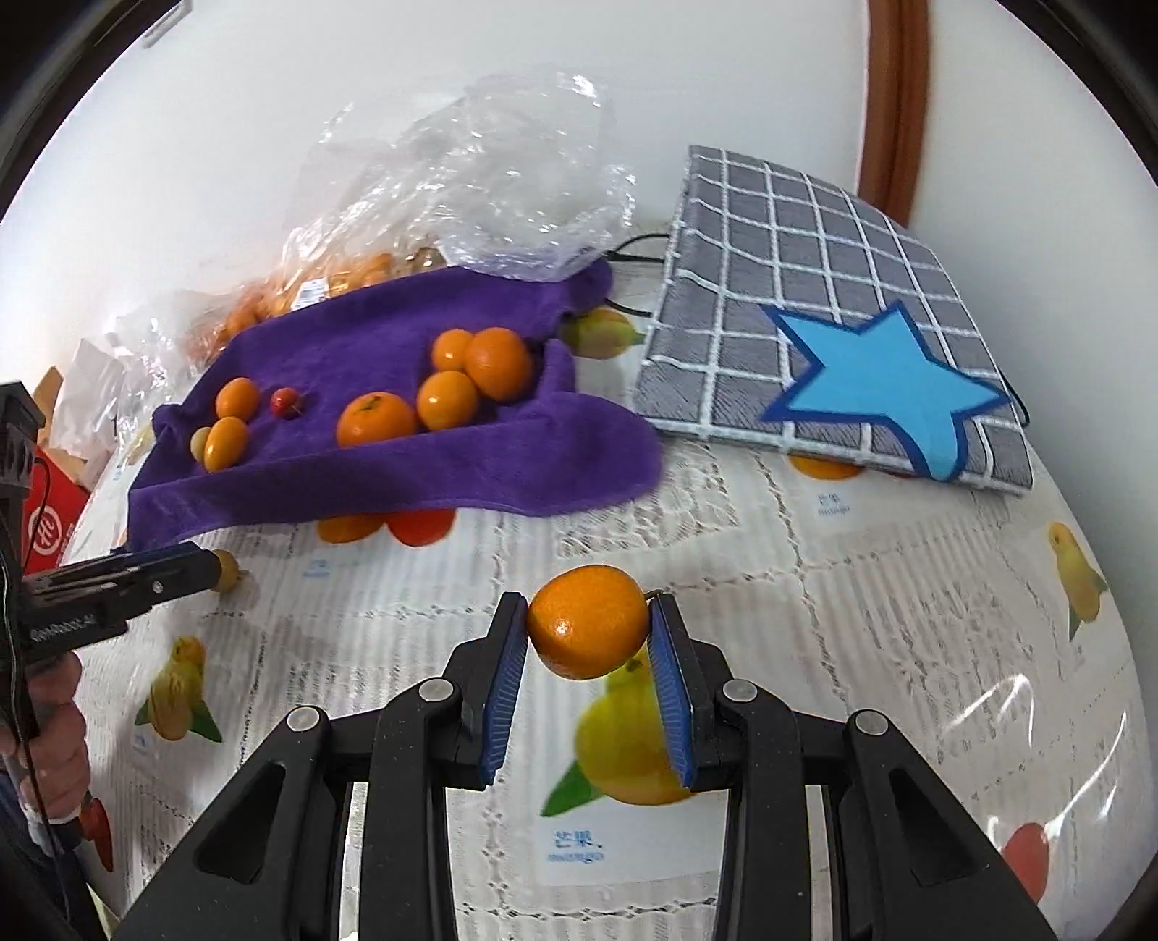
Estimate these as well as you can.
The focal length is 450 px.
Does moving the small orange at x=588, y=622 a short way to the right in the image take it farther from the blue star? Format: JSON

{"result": "no"}

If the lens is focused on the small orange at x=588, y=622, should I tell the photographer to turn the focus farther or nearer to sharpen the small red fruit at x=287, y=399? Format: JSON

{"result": "farther"}

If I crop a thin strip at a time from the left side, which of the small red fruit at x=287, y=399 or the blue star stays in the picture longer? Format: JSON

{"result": "the blue star"}

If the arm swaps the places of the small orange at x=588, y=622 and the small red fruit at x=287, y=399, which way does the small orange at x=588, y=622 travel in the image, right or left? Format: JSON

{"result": "left"}

